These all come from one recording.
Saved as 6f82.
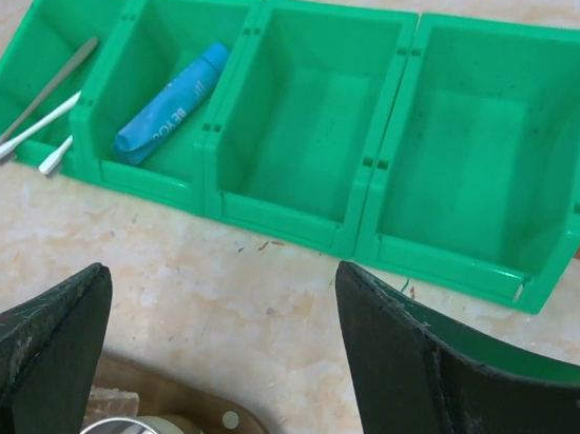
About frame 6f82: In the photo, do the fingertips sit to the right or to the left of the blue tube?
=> Right
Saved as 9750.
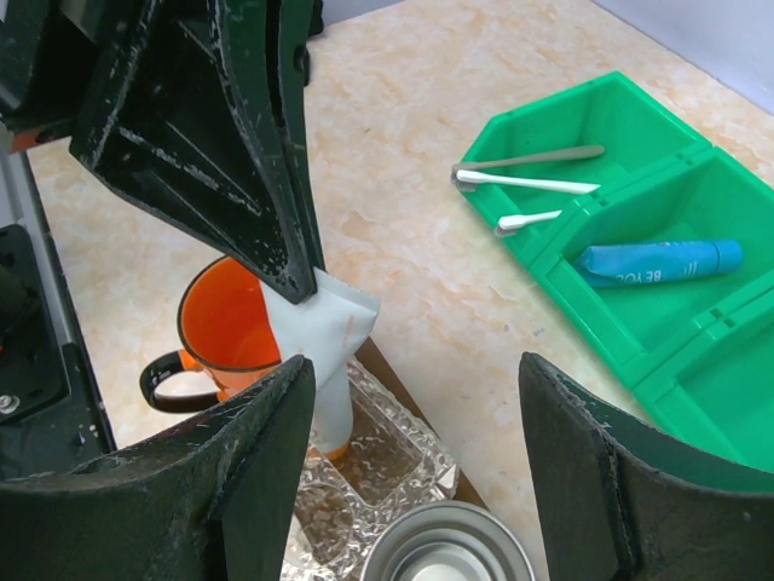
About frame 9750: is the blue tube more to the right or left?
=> Right
